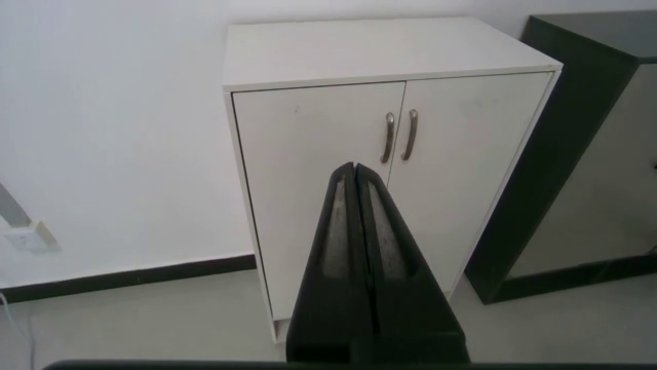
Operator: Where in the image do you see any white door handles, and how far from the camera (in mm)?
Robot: (412, 134), 530 mm
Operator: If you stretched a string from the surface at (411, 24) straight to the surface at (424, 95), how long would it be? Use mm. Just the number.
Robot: 249
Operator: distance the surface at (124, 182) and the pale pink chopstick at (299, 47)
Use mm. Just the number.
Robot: Not found
